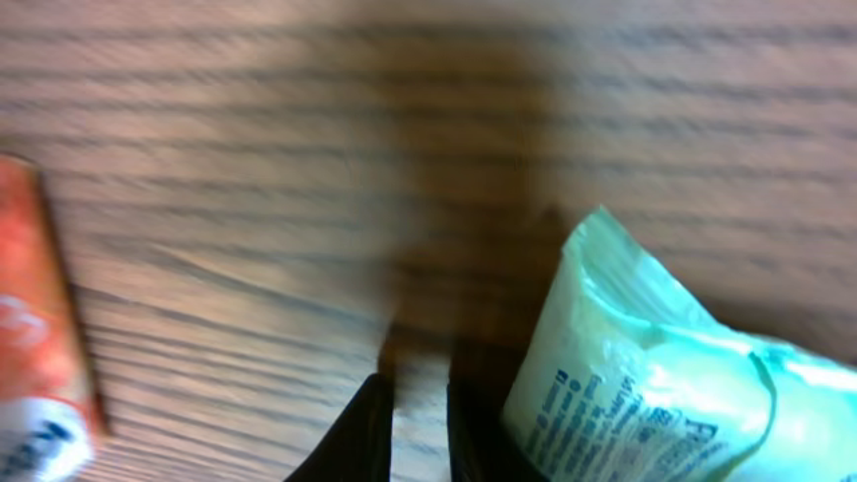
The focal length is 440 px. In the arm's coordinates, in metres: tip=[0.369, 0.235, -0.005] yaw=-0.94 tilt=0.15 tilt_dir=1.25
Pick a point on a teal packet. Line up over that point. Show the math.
Teal packet: pixel (659, 396)
Where the gripper would land: (424, 391)
Offset right in the image ≈ 0.043 m
Offset up in the image ≈ 0.012 m
Image right, in the arm's axes = (cos(yaw), sin(yaw)) = (cos(-0.94), sin(-0.94)) = (0.590, -0.808)
Image up, in the arm's axes = (-sin(yaw), cos(yaw)) = (0.808, 0.590)
Move = offset right × image right + offset up × image up = 0.043 × (0.590, -0.808) + 0.012 × (0.808, 0.590) = (0.035, -0.028) m
New position = tip + move = (0.369, 0.235) + (0.035, -0.028) = (0.404, 0.207) m
Distance to move = √(0.035² + (-0.028)²) = 0.045 m
Lined up already (within 0.02 m)? 0.045 ≥ 0.02, so no
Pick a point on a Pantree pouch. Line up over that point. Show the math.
Pantree pouch: pixel (48, 419)
Where the gripper would land: (424, 391)
Offset right in the image ≈ -0.085 m
Offset up in the image ≈ -0.007 m
Image right, in the arm's axes = (cos(yaw), sin(yaw)) = (cos(-0.94), sin(-0.94)) = (0.590, -0.808)
Image up, in the arm's axes = (-sin(yaw), cos(yaw)) = (0.808, 0.590)
Move = offset right × image right + offset up × image up = -0.085 × (0.590, -0.808) + (-0.007) × (0.808, 0.590) = (-0.056, 0.065) m
New position = tip + move = (0.369, 0.235) + (-0.056, 0.065) = (0.313, 0.300) m
Distance to move = √((-0.056)² + 0.065²) = 0.086 m
Lined up already (within 0.02 m)? 0.086 ≥ 0.02, so no
